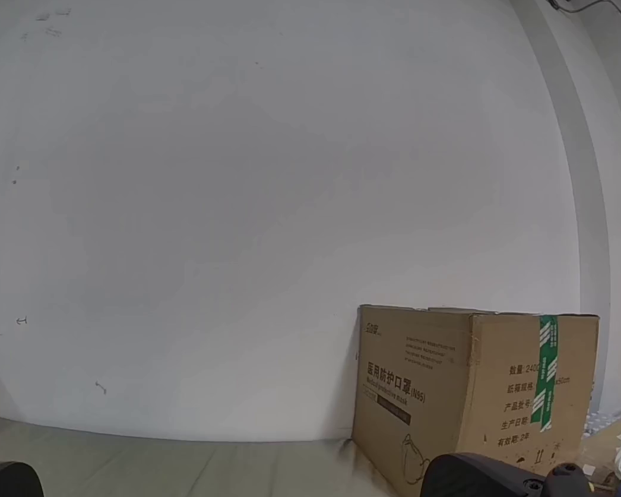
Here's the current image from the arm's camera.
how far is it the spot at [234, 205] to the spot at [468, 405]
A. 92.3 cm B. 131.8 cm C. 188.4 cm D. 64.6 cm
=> A.
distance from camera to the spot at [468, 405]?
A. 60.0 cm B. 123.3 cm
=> A.
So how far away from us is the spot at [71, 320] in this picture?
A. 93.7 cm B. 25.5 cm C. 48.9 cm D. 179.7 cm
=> A.
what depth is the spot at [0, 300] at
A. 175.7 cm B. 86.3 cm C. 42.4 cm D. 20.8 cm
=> B.
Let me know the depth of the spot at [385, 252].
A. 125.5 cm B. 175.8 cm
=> A.
